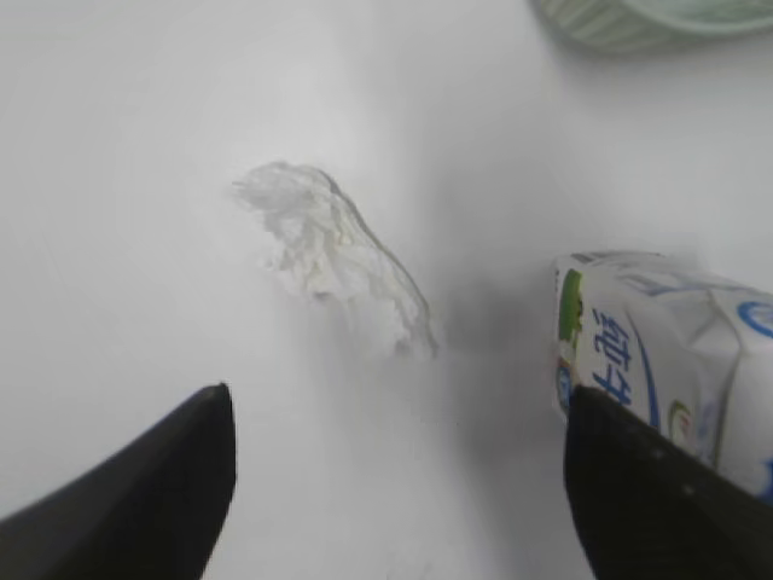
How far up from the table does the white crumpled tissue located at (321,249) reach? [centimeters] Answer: approximately 4.2 cm
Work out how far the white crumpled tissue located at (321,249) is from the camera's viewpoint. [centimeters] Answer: approximately 21.0 cm
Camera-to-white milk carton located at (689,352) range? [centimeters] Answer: approximately 13.5 cm
